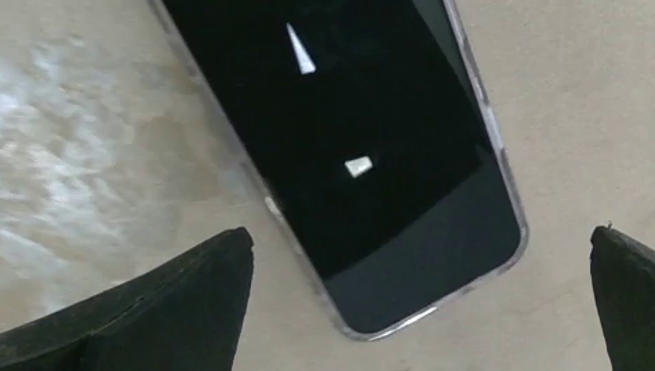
From the surface at [152, 146] to the surface at [450, 58] it is 9.0 centimetres.
The camera sees the surface at [382, 199] at a depth of 19.0 centimetres.
The depth of the surface at [412, 91] is 17.9 centimetres.
